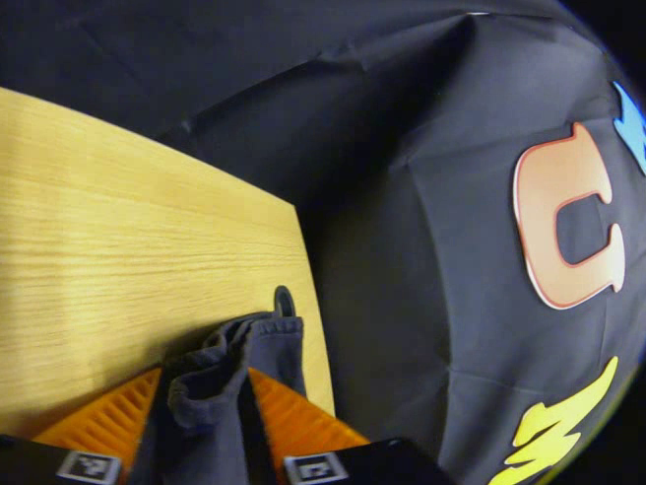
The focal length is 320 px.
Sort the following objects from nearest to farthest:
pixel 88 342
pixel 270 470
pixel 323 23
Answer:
pixel 270 470, pixel 88 342, pixel 323 23

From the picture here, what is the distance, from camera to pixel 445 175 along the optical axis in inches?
16.20

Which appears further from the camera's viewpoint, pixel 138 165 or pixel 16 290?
pixel 138 165

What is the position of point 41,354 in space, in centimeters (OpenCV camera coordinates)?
(-10.4, 5.2, 7.8)

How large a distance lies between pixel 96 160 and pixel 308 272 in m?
0.33

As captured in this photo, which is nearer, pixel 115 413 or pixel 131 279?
pixel 115 413

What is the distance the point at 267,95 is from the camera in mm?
458

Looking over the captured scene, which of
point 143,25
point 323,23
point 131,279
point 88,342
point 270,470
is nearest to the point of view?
point 270,470

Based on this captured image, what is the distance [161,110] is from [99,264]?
438 mm

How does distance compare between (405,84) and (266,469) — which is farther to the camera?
(405,84)

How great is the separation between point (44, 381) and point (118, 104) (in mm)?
508

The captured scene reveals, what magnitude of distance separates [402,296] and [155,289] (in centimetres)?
33.4

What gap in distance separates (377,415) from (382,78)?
0.57 metres

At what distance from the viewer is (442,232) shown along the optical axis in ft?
1.34

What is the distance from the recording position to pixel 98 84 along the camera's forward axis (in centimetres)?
35.0

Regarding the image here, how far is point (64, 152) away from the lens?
0.360 ft

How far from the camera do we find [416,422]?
15.53 inches

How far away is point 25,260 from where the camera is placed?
8.2 cm

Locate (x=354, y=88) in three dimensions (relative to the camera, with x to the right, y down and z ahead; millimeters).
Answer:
(69, -268, 445)

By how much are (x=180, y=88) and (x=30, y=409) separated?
1.676 ft

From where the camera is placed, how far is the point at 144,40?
321 mm

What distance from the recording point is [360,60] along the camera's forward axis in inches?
16.65

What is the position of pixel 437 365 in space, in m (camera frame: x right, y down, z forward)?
(0.175, 0.184, 0.395)
